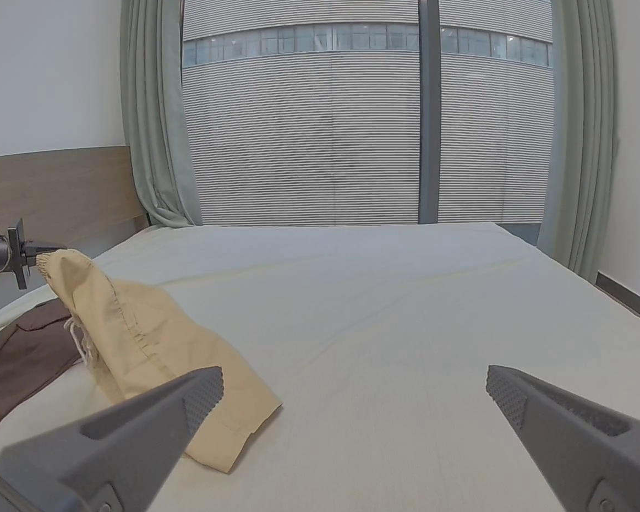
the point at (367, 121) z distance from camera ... 141.0cm.
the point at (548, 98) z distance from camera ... 112.3cm.
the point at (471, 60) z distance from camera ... 113.8cm.
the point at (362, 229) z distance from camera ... 137.3cm.
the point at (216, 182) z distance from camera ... 158.6cm.
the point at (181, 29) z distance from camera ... 125.0cm.
